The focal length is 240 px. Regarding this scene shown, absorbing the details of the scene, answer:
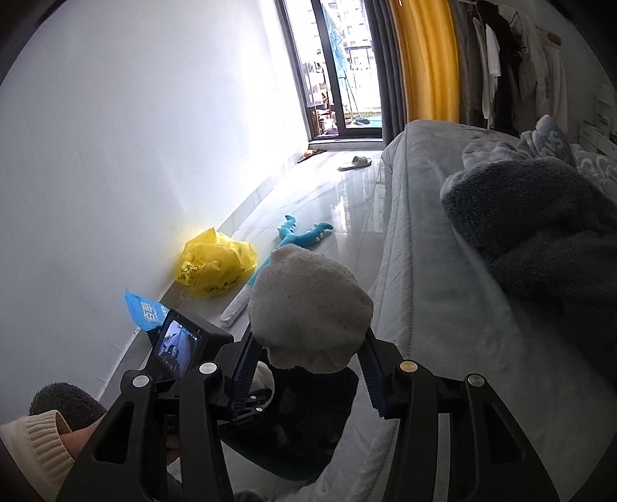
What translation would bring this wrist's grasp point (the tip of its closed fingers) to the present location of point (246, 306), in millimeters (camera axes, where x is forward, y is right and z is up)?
(739, -237, -136)

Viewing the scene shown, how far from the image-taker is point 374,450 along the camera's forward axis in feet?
0.490

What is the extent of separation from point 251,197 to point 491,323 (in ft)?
4.541

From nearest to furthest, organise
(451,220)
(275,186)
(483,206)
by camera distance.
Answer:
(483,206)
(451,220)
(275,186)

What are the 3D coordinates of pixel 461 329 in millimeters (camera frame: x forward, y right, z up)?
(206, 161, -74)

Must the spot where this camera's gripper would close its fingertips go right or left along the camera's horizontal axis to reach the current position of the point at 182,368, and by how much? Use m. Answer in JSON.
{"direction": "left", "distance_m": 0.106}

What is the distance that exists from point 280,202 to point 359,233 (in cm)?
58.4

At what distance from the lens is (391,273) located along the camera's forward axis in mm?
349

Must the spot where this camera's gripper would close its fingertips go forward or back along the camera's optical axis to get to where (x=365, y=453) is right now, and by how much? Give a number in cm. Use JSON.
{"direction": "forward", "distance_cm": 2.7}

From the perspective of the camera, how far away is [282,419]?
51.4cm

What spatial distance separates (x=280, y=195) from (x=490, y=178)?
1.371 m

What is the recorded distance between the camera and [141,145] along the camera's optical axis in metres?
0.661

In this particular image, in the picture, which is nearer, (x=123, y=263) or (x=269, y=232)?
(x=123, y=263)

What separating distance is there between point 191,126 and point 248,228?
0.628 meters

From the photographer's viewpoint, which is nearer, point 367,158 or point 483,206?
point 483,206

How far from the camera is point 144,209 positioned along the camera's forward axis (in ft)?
2.431

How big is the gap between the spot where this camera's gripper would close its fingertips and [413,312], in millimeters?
167

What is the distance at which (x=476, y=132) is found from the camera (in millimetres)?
690

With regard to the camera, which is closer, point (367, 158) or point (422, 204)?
point (422, 204)

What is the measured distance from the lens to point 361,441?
0.172m

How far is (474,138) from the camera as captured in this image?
2.042 ft

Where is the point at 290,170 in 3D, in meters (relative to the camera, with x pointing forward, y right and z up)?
(1.782, -0.142, 0.712)

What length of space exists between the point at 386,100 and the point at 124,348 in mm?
2091

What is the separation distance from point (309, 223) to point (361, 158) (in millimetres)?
773

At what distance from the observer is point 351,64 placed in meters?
1.512

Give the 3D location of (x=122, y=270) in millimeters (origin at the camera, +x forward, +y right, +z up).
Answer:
(677, -688, -36)

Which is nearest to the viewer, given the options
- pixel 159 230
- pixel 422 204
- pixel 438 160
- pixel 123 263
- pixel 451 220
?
pixel 451 220
